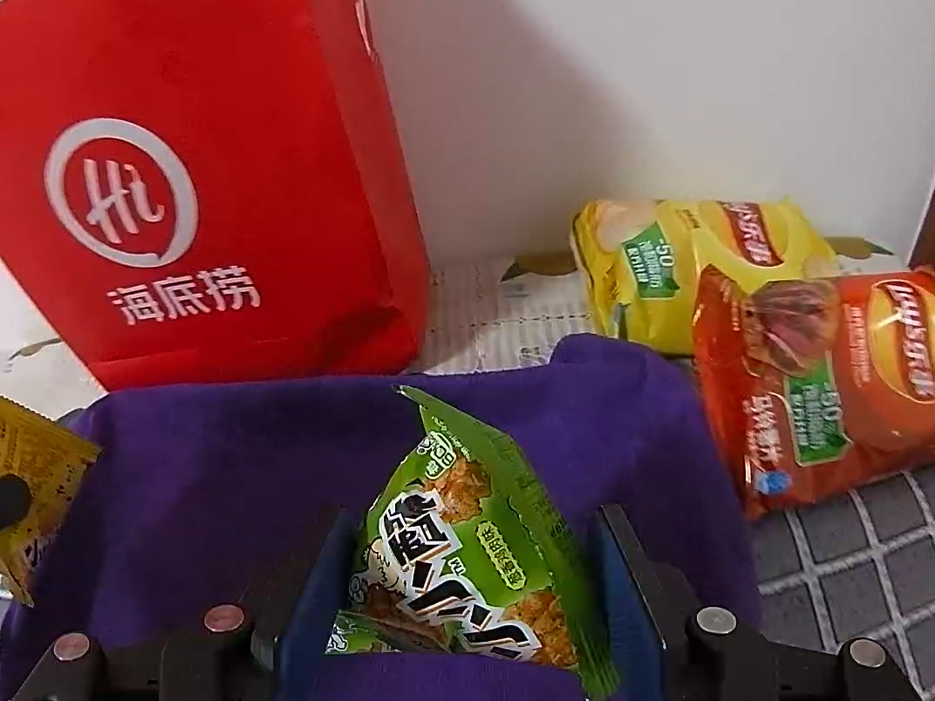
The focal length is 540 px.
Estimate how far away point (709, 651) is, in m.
0.07
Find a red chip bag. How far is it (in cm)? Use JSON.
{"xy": [835, 385], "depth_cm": 20.2}
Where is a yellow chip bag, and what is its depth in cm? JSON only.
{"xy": [641, 255], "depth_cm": 26.9}
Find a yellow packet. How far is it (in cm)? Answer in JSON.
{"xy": [11, 440], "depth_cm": 16.0}
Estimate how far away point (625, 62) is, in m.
0.28
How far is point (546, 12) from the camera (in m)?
0.26
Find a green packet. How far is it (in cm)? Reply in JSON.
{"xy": [467, 558], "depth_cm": 9.3}
